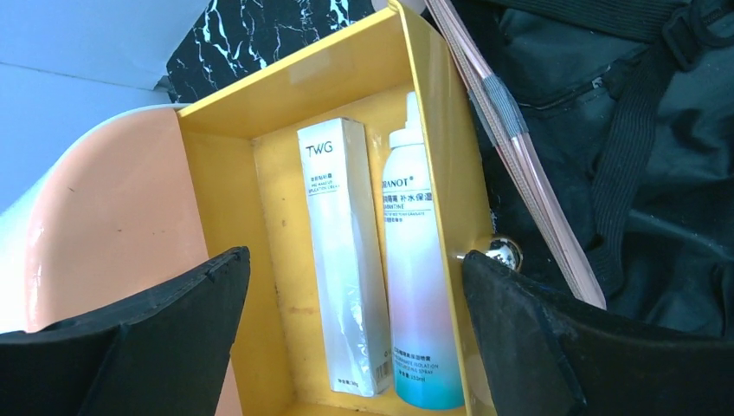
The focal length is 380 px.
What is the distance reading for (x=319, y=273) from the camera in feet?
0.732

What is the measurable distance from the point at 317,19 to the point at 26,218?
302 mm

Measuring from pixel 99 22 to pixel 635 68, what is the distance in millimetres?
518

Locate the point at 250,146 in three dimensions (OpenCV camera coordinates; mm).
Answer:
(-82, -49, 280)

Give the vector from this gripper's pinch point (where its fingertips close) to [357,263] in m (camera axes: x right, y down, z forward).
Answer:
(0.001, 0.011, 0.062)

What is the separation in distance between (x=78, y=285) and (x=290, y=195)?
138 millimetres

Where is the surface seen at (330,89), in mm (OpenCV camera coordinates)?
(-16, -66, 204)

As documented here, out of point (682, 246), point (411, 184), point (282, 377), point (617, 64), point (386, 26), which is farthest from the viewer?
point (282, 377)

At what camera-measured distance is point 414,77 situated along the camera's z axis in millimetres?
138

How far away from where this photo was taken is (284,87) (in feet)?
0.628

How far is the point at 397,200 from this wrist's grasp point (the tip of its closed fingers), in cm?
4.0

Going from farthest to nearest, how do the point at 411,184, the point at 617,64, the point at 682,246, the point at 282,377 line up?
the point at 282,377 → the point at 617,64 → the point at 682,246 → the point at 411,184

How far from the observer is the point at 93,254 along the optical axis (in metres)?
0.161

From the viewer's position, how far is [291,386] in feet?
0.907

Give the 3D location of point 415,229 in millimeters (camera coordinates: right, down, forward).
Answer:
(25, 8, 171)

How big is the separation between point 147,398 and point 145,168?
140mm

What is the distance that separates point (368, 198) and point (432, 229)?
0.064 meters

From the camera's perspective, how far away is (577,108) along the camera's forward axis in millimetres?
236

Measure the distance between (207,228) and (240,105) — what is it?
79mm

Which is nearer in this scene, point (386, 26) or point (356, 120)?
point (386, 26)

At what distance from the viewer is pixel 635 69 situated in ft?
0.733

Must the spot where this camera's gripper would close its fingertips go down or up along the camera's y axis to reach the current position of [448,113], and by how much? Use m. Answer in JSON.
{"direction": "up", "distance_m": 0.060}

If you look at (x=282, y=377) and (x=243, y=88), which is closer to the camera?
(x=243, y=88)

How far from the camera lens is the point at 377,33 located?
0.149 meters

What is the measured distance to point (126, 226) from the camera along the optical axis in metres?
0.173

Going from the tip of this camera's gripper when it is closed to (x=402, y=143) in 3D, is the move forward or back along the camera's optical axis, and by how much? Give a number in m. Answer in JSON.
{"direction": "forward", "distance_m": 0.028}

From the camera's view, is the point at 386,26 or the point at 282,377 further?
the point at 282,377
